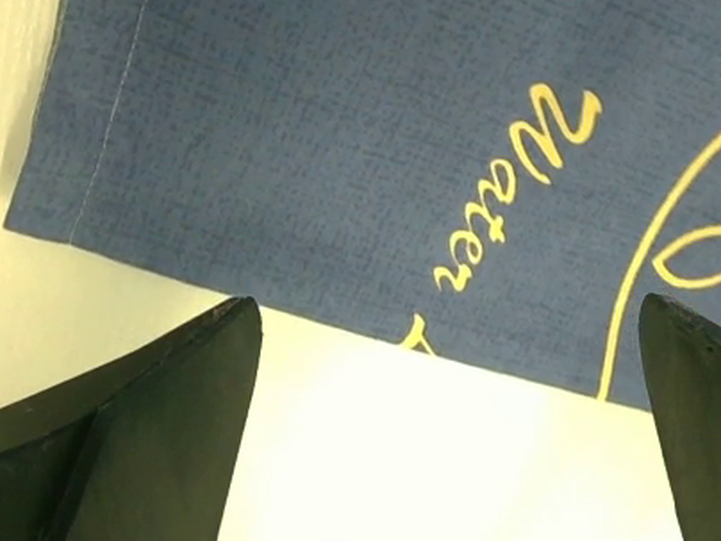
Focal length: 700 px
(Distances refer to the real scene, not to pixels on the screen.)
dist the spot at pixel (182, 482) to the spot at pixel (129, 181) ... 13.6 cm
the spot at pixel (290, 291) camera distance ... 24.9 cm
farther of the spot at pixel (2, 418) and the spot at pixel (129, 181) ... The spot at pixel (129, 181)
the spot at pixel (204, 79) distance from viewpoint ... 21.3 cm
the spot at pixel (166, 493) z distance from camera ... 10.8 cm
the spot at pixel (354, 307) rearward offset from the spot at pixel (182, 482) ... 14.0 cm
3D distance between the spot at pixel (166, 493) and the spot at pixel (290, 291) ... 14.3 cm
